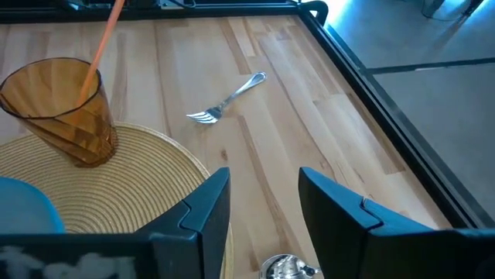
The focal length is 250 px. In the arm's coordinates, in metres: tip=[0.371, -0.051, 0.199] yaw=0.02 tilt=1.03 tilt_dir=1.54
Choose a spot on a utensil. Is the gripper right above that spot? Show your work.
Utensil: at (284, 266)
Where the gripper would land: (240, 275)
Gap right in the image ≈ 0.045 m
Gap up in the image ≈ 0.006 m
Image right, in the arm's axes = (cos(yaw), sin(yaw)) = (cos(0.02), sin(0.02)) = (1.000, 0.020)
Image up, in the arm's axes = (-sin(yaw), cos(yaw)) = (-0.020, 1.000)
Move = gap right × image right + gap up × image up = 0.045 × (1.000, 0.020) + 0.006 × (-0.020, 1.000) = (0.045, 0.007) m
New position = tip + move = (0.371, -0.051) + (0.045, 0.007) = (0.416, -0.044) m
Distance to move = √(0.045² + 0.007²) = 0.046 m
Lined up (within 0.02 m)? 0.046 ≥ 0.02, so no
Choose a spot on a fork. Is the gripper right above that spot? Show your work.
Fork: at (209, 116)
Where the gripper would land: (240, 275)
Gap right in the image ≈ -0.053 m
Gap up in the image ≈ 0.219 m
Image right, in the arm's axes = (cos(yaw), sin(yaw)) = (cos(0.02), sin(0.02)) = (1.000, 0.020)
Image up, in the arm's axes = (-sin(yaw), cos(yaw)) = (-0.020, 1.000)
Move = gap right × image right + gap up × image up = -0.053 × (1.000, 0.020) + 0.219 × (-0.020, 1.000) = (-0.057, 0.218) m
New position = tip + move = (0.371, -0.051) + (-0.057, 0.218) = (0.314, 0.167) m
Distance to move = √((-0.057)² + 0.218²) = 0.225 m
Lined up (within 0.02 m)? 0.225 ≥ 0.02, so no
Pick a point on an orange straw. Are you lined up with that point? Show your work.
Orange straw: at (93, 65)
Where the gripper would land: (240, 275)
Gap right in the image ≈ -0.164 m
Gap up in the image ≈ 0.168 m
Image right, in the arm's axes = (cos(yaw), sin(yaw)) = (cos(0.02), sin(0.02)) = (1.000, 0.020)
Image up, in the arm's axes = (-sin(yaw), cos(yaw)) = (-0.020, 1.000)
Move = gap right × image right + gap up × image up = -0.164 × (1.000, 0.020) + 0.168 × (-0.020, 1.000) = (-0.167, 0.165) m
New position = tip + move = (0.371, -0.051) + (-0.167, 0.165) = (0.204, 0.114) m
Distance to move = √((-0.167)² + 0.165²) = 0.235 m
Lined up (within 0.02 m)? 0.235 ≥ 0.02, so no
